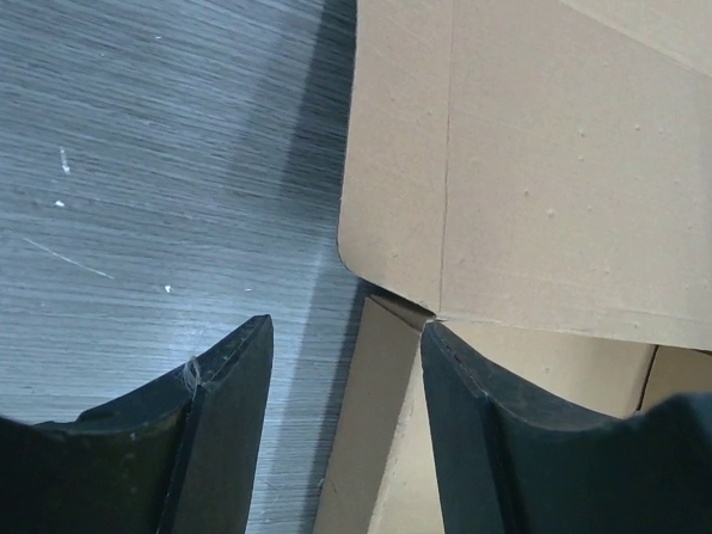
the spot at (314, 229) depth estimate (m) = 0.23
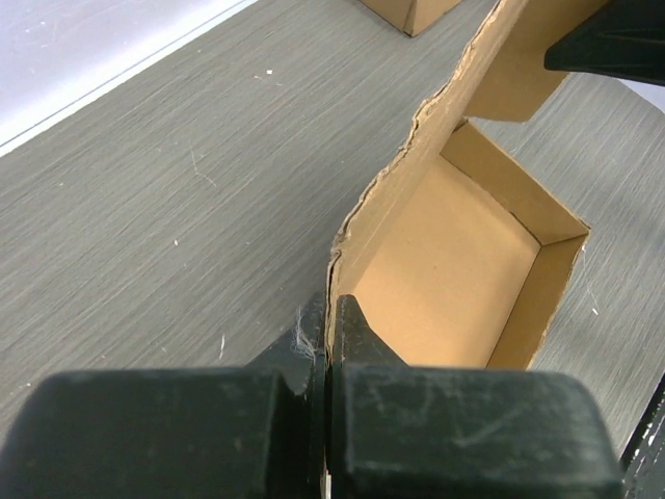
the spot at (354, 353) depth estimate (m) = 0.09
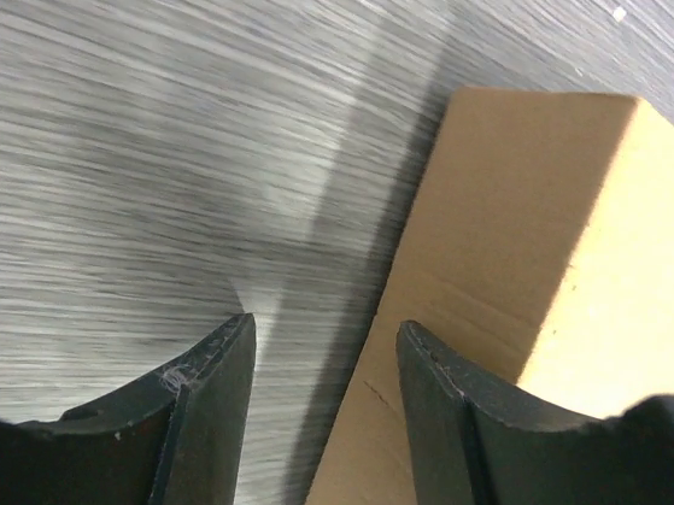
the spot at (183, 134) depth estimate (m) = 0.13
